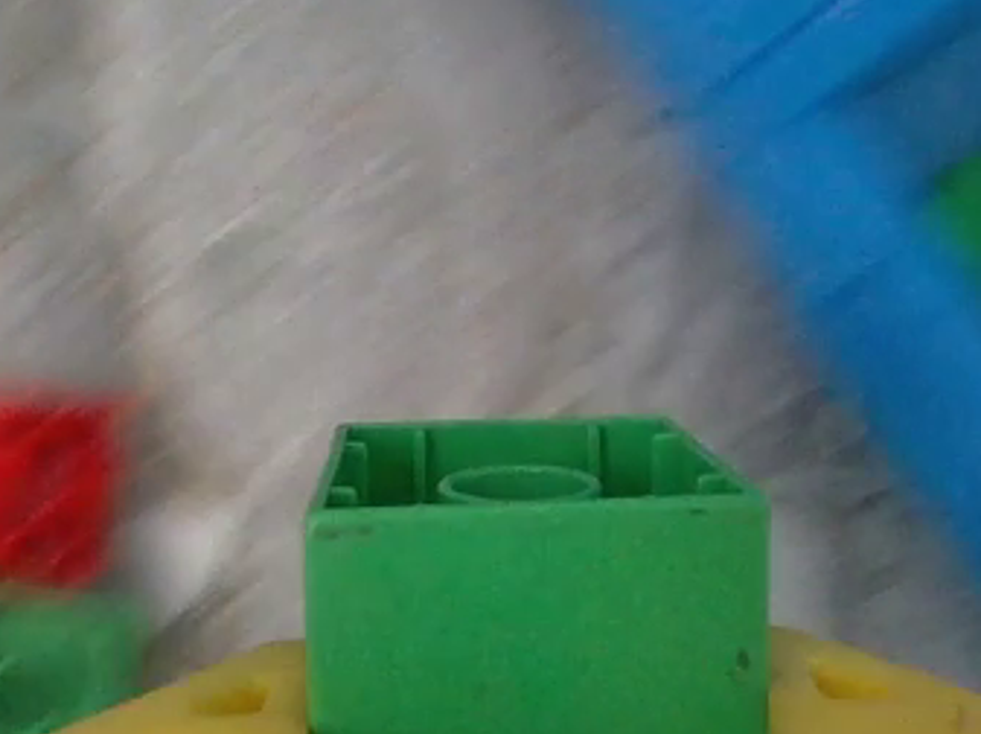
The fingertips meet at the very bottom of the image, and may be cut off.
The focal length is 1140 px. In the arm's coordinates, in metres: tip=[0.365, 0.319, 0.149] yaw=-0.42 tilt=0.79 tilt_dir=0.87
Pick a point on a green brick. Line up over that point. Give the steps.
Green brick: pixel (539, 703)
Going straight down, the gripper lands at: (532, 699)
Error right in the image ≈ -0.006 m
Error up in the image ≈ 0.001 m
Image right, in the arm's axes = (cos(yaw), sin(yaw)) = (cos(-0.42), sin(-0.42)) = (0.913, -0.408)
Image up, in the arm's axes = (-sin(yaw), cos(yaw)) = (0.408, 0.913)
Move = error right × image right + error up × image up = -0.006 × (0.913, -0.408) + 0.001 × (0.408, 0.913) = (-0.005, 0.003) m
Target = tip + move = (0.365, 0.319) + (-0.005, 0.003) = (0.360, 0.322) m
Distance to move = √((-0.005)² + 0.003²) = 0.006 m
Already lined up (within 0.02 m)? 0.006 < 0.02, so yes
